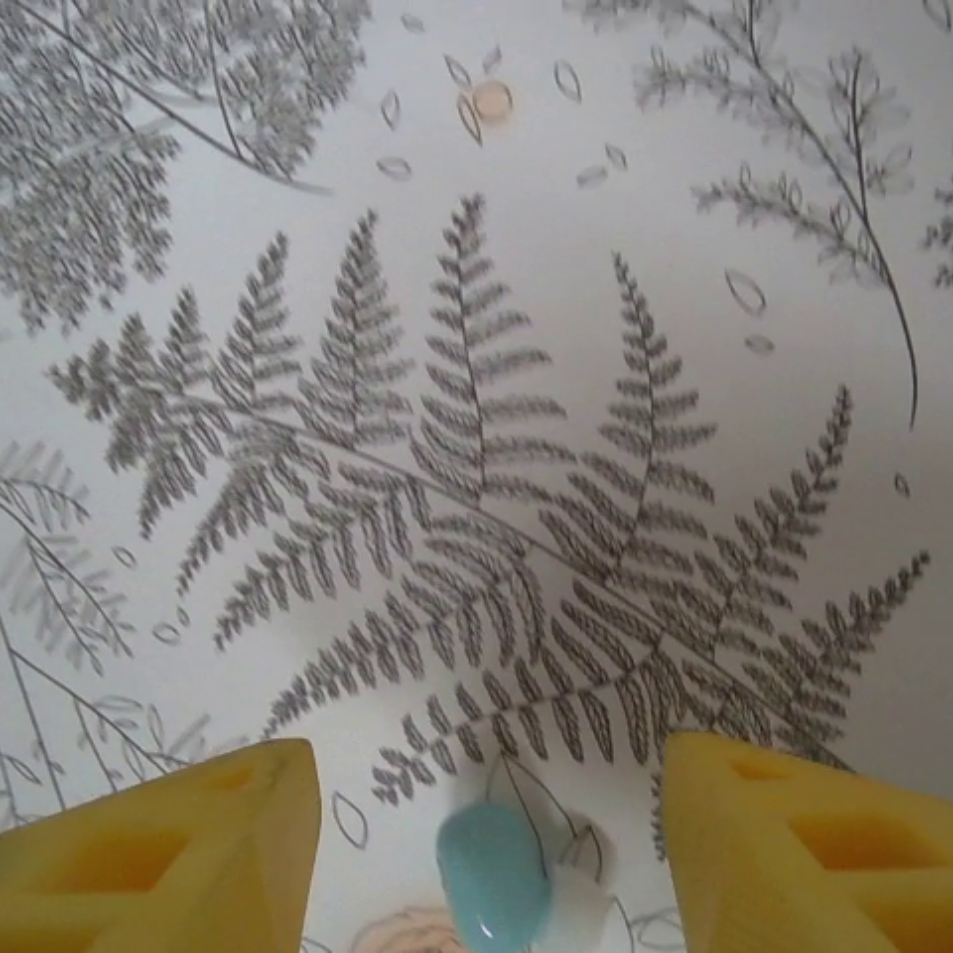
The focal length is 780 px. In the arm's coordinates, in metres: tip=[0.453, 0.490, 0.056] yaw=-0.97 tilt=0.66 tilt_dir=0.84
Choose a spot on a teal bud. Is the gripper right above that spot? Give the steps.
Teal bud: at (487, 878)
Spot straight below the gripper: (524, 736)
Gap right in the picture: about -0.005 m
Gap up in the picture: about -0.020 m
Picture right, in the arm's axes = (cos(yaw), sin(yaw)) = (cos(-0.97), sin(-0.97)) = (0.565, -0.825)
Picture up, in the arm's axes = (-sin(yaw), cos(yaw)) = (0.825, 0.565)
Move = gap right * picture right + gap up * picture up = -0.005 * (0.565, -0.825) + (-0.020) * (0.825, 0.565) = (-0.019, -0.007) m
New position = tip + move = (0.453, 0.490) + (-0.019, -0.007) = (0.434, 0.483) m
Distance to move = sqrt((-0.019)^2 + (-0.007)^2) = 0.02025 m
Lined up (within 0.02 m)? 0.02025 >= 0.02, so no
